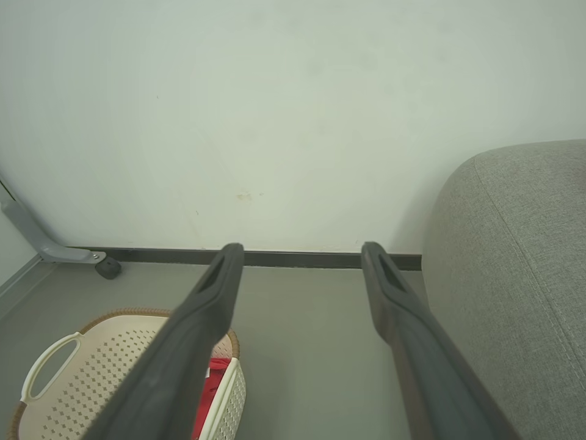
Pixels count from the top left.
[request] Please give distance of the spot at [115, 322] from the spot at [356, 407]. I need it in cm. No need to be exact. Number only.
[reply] 45
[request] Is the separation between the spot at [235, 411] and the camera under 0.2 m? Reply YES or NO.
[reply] NO
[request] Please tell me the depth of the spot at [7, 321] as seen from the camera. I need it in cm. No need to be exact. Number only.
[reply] 78
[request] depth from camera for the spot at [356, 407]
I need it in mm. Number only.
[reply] 470
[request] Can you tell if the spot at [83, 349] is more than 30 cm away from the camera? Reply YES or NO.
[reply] YES
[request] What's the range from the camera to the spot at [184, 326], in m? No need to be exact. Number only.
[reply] 0.08
